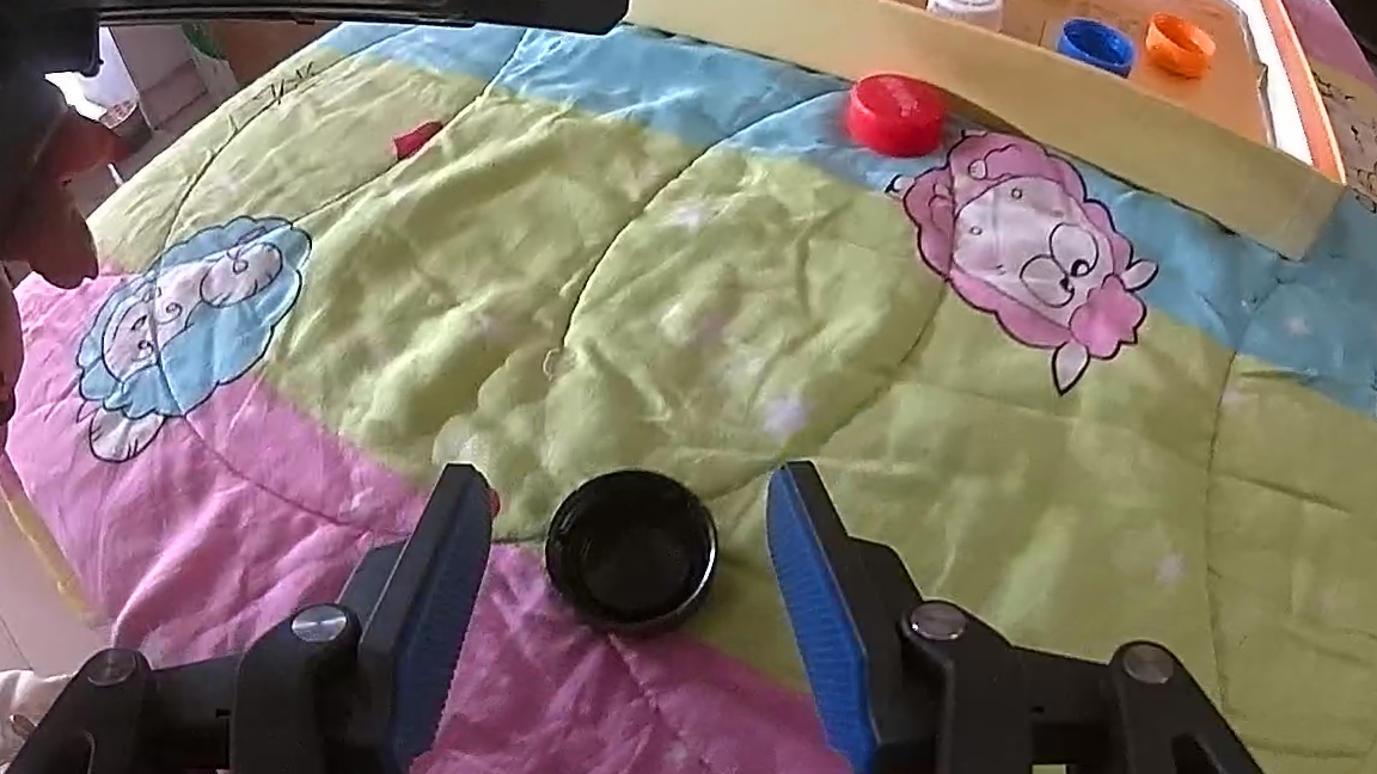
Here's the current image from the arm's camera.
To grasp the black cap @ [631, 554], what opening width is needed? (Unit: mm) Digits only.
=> 31
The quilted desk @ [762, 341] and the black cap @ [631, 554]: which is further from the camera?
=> quilted desk
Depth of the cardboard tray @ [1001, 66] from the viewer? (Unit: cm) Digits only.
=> 19.3
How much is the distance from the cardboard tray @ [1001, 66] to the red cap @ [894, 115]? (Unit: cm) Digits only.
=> 3.8
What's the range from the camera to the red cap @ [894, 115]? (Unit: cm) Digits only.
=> 20.0
